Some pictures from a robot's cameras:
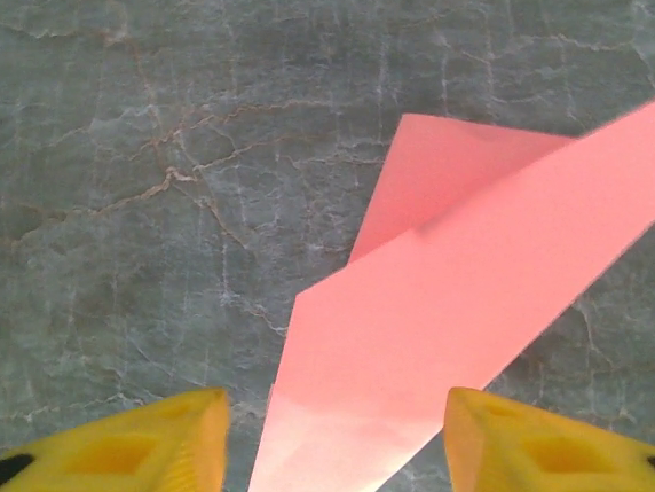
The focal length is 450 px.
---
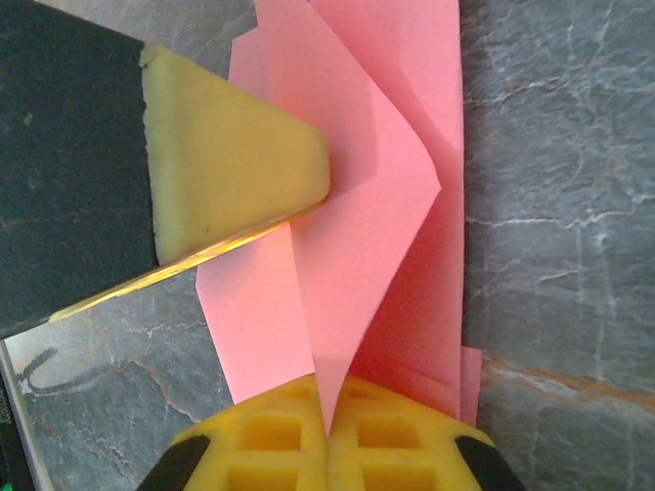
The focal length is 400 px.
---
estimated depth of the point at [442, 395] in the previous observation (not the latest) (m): 0.131
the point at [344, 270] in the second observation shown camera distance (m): 0.092
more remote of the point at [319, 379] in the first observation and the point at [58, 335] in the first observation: point at [58, 335] in the first observation
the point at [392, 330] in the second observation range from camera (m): 0.088
